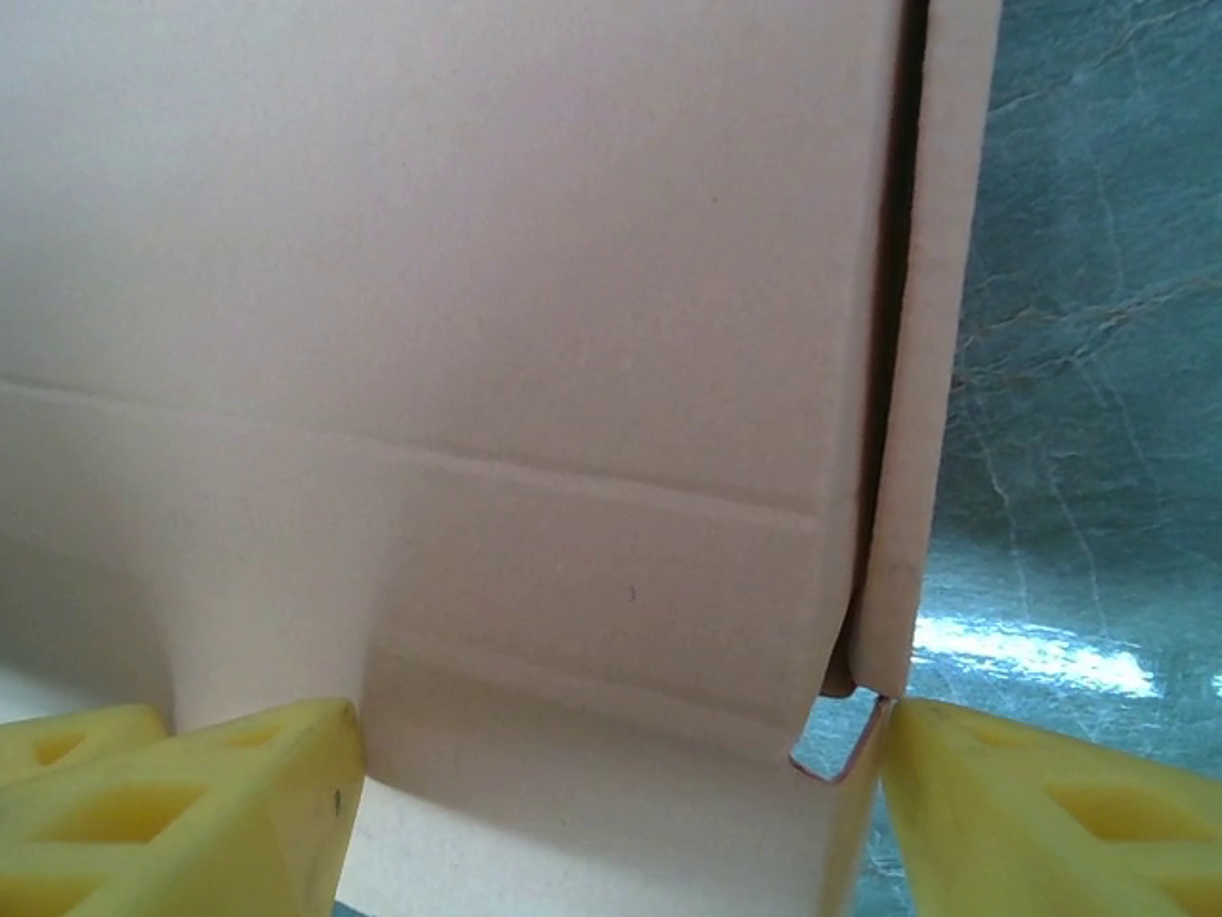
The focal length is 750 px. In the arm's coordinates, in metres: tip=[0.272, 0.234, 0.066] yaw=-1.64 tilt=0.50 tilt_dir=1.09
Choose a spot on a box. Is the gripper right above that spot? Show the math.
Box: at (478, 354)
Spot straight below the gripper: (621, 733)
Gap right in the image ~ -0.014 m
Gap up in the image ~ 0.048 m
Image right, in the arm's axes = (cos(yaw), sin(yaw)) = (cos(-1.64), sin(-1.64)) = (-0.069, -0.998)
Image up, in the arm's axes = (-sin(yaw), cos(yaw)) = (0.998, -0.069)
Move = gap right * image right + gap up * image up = -0.014 * (-0.069, -0.998) + 0.048 * (0.998, -0.069) = (0.049, 0.011) m
New position = tip + move = (0.272, 0.234) + (0.049, 0.011) = (0.321, 0.245) m
Distance to move = sqrt(0.049**2 + 0.011**2) = 0.050 m
Lined up (within 0.02 m)? 0.050 >= 0.02, so no
